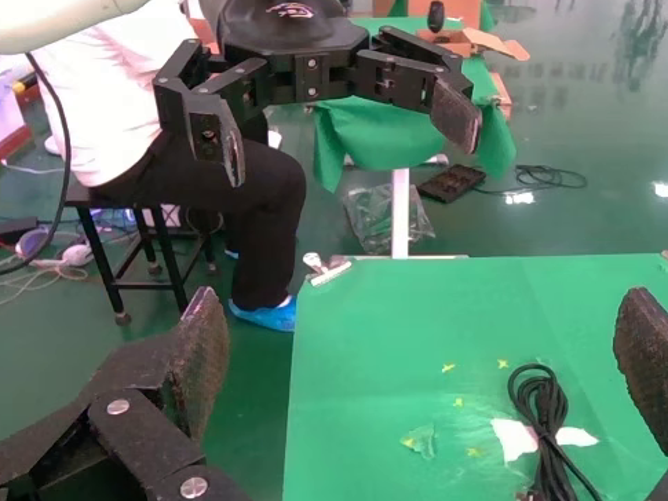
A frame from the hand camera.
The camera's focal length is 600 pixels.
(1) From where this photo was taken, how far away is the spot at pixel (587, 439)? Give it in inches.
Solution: about 23.3in
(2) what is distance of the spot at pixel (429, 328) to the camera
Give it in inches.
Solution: about 29.9in
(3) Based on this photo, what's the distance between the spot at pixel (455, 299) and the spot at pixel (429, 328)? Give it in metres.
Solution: about 0.070m
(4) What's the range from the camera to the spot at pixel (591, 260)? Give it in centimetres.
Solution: about 85.7cm
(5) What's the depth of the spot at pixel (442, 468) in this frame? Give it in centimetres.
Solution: about 58.0cm
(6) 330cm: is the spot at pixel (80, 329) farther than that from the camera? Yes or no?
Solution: no
